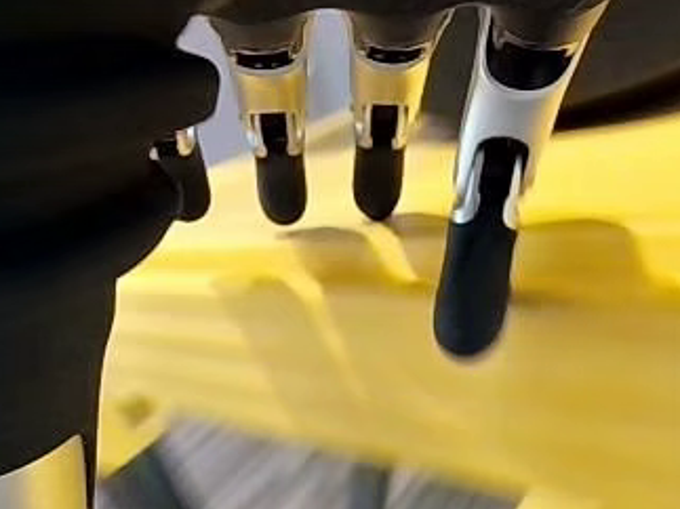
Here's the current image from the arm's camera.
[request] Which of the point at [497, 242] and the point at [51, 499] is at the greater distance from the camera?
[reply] The point at [497, 242]
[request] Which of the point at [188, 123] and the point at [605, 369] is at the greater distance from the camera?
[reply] The point at [605, 369]
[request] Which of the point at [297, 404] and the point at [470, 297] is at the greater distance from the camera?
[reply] The point at [297, 404]
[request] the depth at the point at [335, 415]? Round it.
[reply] 17cm
